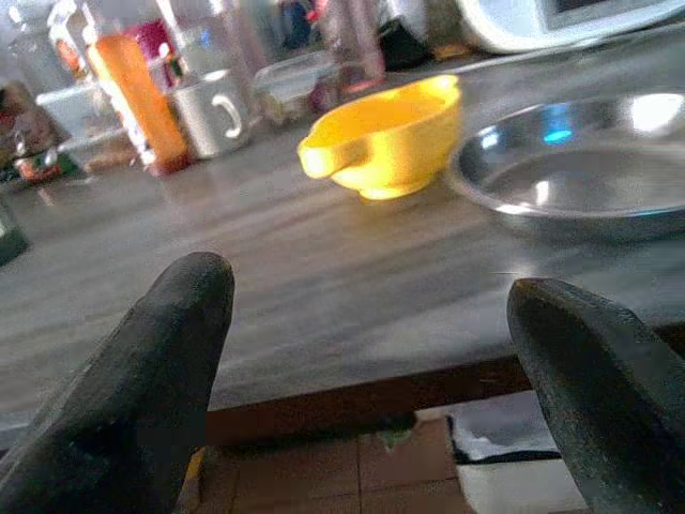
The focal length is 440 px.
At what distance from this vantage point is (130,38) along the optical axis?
0.45m

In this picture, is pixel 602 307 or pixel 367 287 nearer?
pixel 602 307

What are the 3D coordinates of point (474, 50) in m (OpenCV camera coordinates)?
(0.174, -0.278, 0.579)

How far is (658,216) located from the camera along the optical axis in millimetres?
176

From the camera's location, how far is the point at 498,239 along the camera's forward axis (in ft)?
0.75

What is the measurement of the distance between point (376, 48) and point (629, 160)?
463 mm

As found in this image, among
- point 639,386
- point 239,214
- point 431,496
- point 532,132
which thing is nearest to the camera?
point 639,386

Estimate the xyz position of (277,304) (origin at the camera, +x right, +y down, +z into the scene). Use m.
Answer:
(-0.037, 0.027, 0.234)

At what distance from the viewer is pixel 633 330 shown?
0.228 ft

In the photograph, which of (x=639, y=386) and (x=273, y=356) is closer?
(x=639, y=386)

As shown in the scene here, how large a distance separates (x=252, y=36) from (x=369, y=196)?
514 mm

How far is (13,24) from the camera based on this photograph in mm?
664

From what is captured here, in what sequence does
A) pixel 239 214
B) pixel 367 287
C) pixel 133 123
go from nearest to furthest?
1. pixel 367 287
2. pixel 239 214
3. pixel 133 123

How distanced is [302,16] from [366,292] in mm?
580

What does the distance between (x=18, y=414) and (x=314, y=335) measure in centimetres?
15.7

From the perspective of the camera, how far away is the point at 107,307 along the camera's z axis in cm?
28.0

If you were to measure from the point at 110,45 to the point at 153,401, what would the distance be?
0.50 meters

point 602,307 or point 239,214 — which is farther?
point 239,214

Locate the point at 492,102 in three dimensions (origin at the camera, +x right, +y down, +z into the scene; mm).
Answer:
(141, -148, 412)

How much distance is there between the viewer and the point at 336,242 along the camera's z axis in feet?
0.89

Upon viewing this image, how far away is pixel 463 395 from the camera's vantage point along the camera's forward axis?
0.18 meters

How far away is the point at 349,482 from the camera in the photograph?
2.883ft

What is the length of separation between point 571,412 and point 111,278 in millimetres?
316
